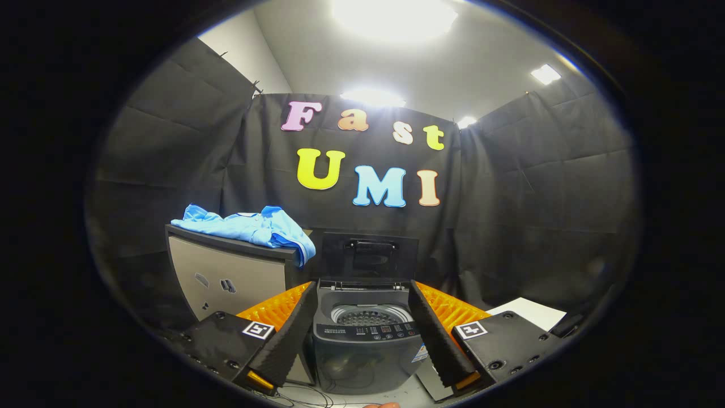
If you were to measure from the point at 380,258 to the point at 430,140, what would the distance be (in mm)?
1187

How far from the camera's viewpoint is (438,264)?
127.7cm

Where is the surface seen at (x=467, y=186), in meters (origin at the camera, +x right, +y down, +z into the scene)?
(0.729, -0.216, 1.214)

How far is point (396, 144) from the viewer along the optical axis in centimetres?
127.2

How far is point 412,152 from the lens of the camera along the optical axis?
4.227 feet

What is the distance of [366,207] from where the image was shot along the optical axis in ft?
3.970

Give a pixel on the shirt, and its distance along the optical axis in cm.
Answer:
[249, 226], 36.1 cm

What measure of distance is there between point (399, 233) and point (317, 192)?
629 millimetres

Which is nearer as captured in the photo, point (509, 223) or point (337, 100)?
point (509, 223)

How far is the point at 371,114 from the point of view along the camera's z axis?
1.257 metres

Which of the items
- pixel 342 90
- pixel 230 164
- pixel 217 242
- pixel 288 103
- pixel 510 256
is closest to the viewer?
pixel 217 242

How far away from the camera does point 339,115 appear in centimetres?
120.5

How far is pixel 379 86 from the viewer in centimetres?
201.0

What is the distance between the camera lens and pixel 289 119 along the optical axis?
110.1cm

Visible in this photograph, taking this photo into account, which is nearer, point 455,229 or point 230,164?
point 230,164

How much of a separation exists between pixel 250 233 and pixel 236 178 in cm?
88.9

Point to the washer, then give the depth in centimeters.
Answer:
(365, 334), 36.5 centimeters

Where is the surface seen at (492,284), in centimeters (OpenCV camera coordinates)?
(78.4, 52.5, 88.5)

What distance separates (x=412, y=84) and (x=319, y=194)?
84.70 inches
